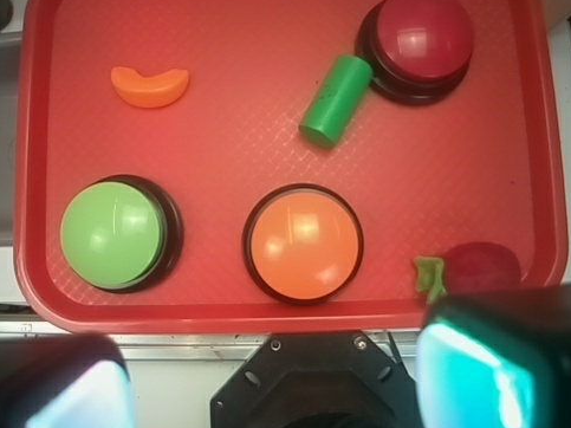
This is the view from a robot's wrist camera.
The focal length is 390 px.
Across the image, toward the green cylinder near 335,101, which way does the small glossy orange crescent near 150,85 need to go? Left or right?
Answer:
right
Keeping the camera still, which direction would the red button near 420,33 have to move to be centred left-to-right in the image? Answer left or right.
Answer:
left
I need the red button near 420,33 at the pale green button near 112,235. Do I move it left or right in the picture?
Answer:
left
